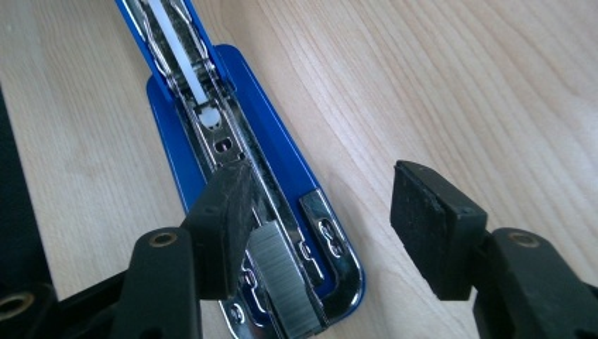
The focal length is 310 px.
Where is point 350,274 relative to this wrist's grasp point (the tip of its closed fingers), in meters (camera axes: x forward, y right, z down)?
(0.006, 0.011, 0.034)

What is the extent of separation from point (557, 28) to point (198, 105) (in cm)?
18.8

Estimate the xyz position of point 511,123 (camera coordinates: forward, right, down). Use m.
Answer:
(0.147, 0.103, -0.022)

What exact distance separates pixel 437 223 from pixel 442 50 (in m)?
0.121

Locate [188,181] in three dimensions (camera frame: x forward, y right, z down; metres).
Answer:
(0.127, -0.046, 0.005)

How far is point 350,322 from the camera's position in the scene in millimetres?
125

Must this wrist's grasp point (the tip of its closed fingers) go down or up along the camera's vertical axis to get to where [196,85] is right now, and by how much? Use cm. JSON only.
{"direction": "up", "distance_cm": 4.0}

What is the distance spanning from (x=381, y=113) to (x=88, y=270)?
14.9cm

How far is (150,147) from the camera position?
145 mm

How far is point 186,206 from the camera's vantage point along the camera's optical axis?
0.118 meters

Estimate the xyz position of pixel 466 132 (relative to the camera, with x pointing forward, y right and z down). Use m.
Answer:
(0.146, 0.081, -0.018)

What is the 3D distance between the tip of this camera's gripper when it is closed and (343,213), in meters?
0.030

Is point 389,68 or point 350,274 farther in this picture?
point 389,68

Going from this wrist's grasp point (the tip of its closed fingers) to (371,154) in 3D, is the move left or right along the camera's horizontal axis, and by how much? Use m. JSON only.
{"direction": "right", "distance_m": 0.025}

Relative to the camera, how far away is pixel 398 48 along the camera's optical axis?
0.522 ft

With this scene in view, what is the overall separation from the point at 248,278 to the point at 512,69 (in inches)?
6.39

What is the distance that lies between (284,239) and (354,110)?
0.076m

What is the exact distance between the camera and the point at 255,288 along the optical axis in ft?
0.359

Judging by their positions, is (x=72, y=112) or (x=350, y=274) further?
(x=72, y=112)

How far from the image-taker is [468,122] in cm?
14.8

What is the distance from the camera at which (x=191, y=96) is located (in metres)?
0.123

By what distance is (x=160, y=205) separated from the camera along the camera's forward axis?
0.138 metres

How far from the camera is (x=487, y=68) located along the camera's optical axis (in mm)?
156

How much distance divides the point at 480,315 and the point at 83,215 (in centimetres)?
15.3
